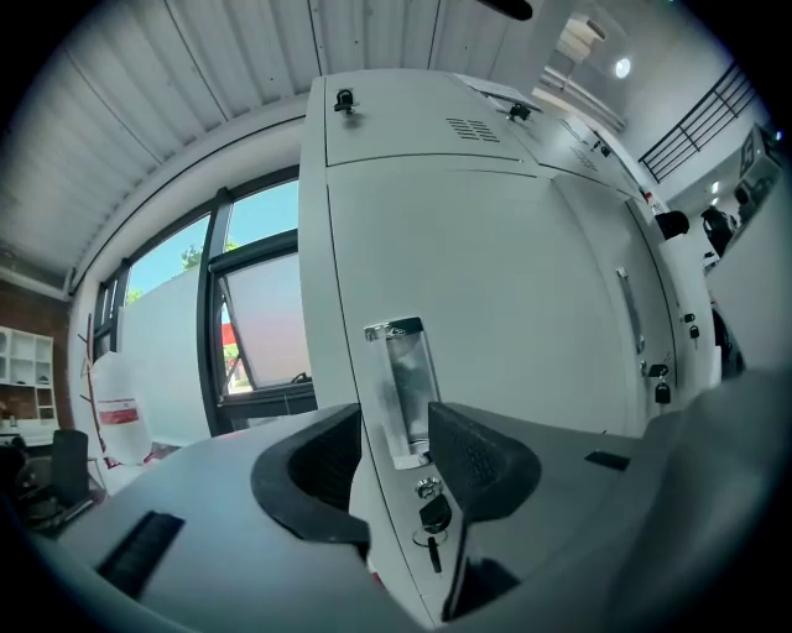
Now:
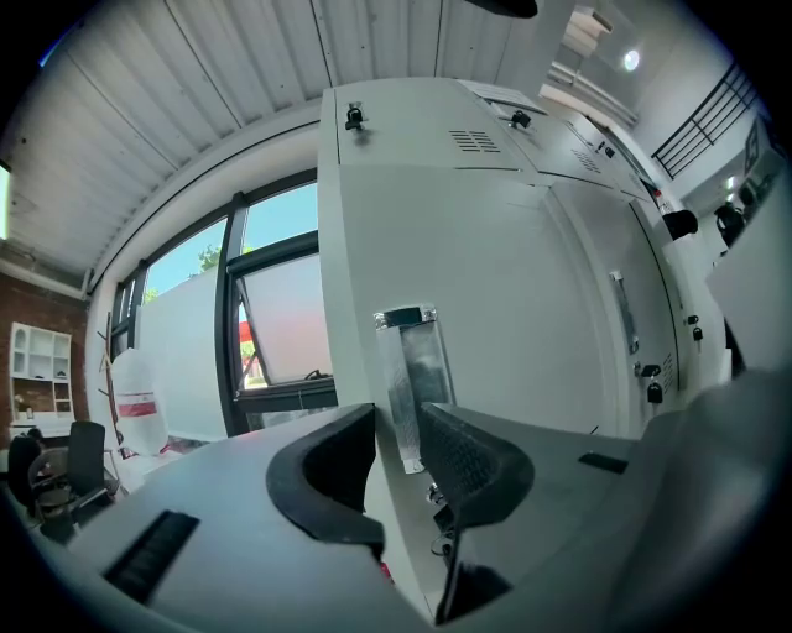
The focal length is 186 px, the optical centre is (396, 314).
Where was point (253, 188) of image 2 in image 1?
[237, 184]
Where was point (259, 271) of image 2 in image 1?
[241, 270]
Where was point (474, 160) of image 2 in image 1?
[473, 147]
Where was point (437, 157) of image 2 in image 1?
[433, 143]
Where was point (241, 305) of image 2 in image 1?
[224, 306]
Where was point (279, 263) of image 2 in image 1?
[262, 262]
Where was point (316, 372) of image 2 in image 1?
[302, 375]
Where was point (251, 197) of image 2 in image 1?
[236, 193]
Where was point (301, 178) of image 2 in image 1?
[288, 174]
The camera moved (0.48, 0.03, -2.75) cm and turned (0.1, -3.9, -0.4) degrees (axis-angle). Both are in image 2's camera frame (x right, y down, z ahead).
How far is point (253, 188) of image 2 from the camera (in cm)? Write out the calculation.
Match in image 1: (237, 184)
Lens distortion: too large to triangulate
Depth ≈ 114.0 cm
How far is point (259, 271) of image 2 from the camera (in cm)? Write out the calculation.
Match in image 1: (241, 270)
Lens distortion: too large to triangulate
Depth ≈ 108.0 cm
